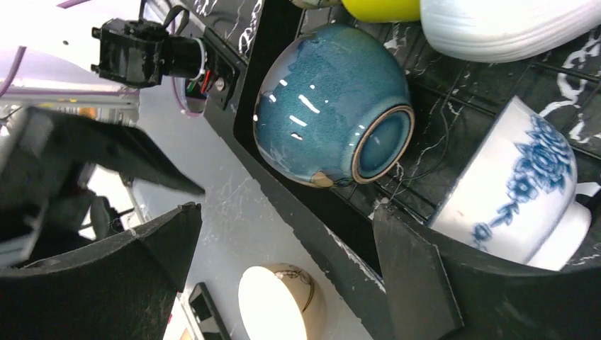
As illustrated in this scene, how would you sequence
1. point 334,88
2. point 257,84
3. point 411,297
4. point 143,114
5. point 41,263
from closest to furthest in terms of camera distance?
1. point 41,263
2. point 411,297
3. point 334,88
4. point 257,84
5. point 143,114

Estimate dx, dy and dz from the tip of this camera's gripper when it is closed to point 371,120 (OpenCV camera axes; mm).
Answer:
(50, -49, 33)

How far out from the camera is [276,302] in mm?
324

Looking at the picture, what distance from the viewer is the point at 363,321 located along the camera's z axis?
0.324m

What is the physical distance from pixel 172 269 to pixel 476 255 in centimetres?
10.2

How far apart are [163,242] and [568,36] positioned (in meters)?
0.192

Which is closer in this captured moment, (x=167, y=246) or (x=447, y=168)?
(x=167, y=246)

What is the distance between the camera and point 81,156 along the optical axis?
0.588ft

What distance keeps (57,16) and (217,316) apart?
0.510 m

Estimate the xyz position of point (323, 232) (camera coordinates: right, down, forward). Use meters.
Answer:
(0.026, 0.068, 0.351)

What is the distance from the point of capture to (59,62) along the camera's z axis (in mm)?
636

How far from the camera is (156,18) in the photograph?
2.053ft

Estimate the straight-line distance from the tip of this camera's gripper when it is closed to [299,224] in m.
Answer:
0.235

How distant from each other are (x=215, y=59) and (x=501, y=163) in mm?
438

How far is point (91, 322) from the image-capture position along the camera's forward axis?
0.232ft

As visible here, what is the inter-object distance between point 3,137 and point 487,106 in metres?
0.295

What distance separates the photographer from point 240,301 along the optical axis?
37.6 centimetres

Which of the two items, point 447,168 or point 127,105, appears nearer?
point 447,168

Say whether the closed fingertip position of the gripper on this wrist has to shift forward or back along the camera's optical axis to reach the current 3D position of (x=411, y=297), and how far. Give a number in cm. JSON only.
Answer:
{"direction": "back", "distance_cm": 5.0}

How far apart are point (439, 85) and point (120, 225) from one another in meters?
2.207

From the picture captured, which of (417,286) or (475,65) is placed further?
(475,65)

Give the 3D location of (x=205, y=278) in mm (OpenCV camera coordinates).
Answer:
(-185, 204, 594)

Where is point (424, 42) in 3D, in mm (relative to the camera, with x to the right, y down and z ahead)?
(101, -107, 250)

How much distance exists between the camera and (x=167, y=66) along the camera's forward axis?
0.444 metres

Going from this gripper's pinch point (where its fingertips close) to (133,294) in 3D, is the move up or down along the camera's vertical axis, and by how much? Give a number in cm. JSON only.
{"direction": "down", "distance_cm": 1.8}

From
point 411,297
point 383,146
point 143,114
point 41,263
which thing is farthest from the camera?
point 143,114

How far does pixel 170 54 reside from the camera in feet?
1.436
